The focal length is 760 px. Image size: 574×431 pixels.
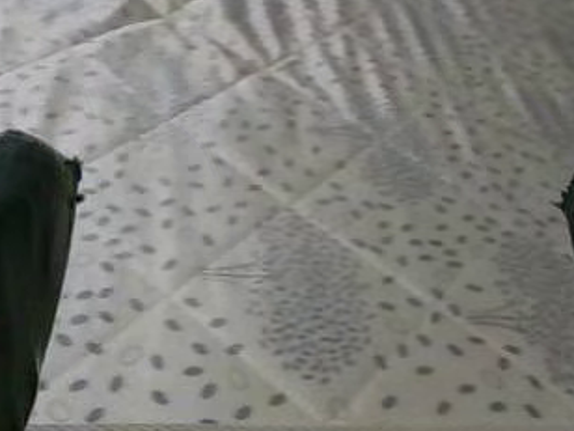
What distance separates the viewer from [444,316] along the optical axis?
1.355 ft

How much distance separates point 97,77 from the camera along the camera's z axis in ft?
1.60

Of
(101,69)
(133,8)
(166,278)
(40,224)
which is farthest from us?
(133,8)

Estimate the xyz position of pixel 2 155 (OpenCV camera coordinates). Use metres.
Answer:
(-0.033, -0.007, 0.086)

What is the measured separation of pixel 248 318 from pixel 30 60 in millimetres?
235

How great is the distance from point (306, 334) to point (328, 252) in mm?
59

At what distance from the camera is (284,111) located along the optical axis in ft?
1.67

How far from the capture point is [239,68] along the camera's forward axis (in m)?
0.53

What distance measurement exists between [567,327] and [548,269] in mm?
41

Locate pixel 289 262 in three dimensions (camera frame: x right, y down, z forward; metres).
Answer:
(0.001, 0.024, 0.413)

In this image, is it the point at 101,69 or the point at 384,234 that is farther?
the point at 101,69

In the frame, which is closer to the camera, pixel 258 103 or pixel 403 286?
pixel 403 286

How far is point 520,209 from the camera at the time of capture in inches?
19.34

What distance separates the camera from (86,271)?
14.91 inches

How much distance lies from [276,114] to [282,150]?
3.7cm

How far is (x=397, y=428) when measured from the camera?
14.20 inches

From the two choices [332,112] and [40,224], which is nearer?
[40,224]

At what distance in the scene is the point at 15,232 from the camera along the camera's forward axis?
77 mm

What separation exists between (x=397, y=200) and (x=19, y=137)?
39.0 centimetres

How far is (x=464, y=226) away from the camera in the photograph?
0.47 meters

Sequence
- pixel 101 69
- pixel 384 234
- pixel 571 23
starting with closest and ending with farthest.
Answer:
1. pixel 384 234
2. pixel 101 69
3. pixel 571 23

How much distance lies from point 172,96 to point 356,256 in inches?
6.51

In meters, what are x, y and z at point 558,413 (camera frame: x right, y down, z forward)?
(0.133, 0.096, 0.388)
